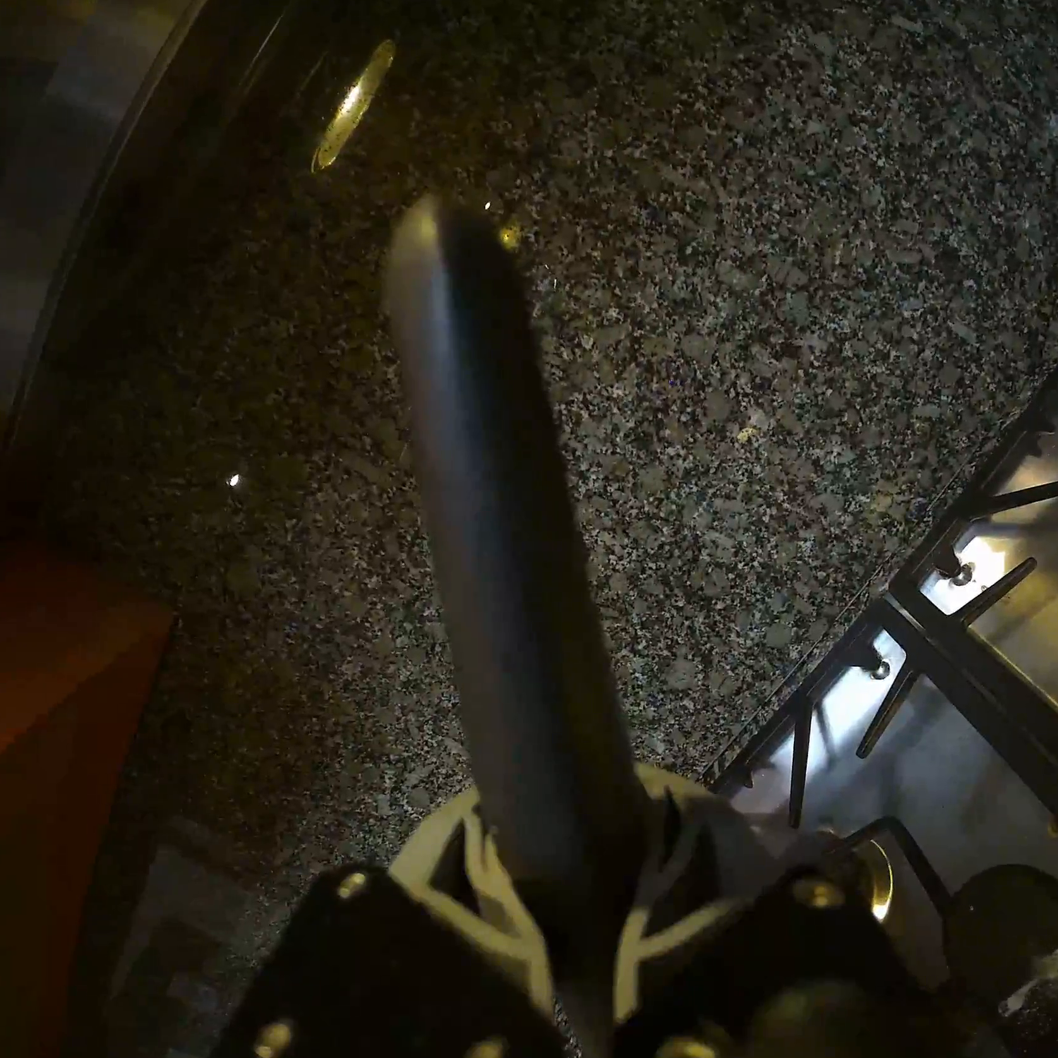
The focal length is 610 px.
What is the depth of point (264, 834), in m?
0.564
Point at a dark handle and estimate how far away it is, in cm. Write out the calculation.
Position in the image: (550, 756)
Opposite edges: (451, 650), (597, 614)
Size in pixels = √((597 − 451)² + (650 − 614)²) = 150 px
Real size ≈ 2.1 cm
Distance from the camera = focal length × real size ÷ size in pixels = 610 × 2.1 ÷ 150 = 8.5 cm
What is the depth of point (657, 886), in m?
0.082
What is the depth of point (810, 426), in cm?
43.7
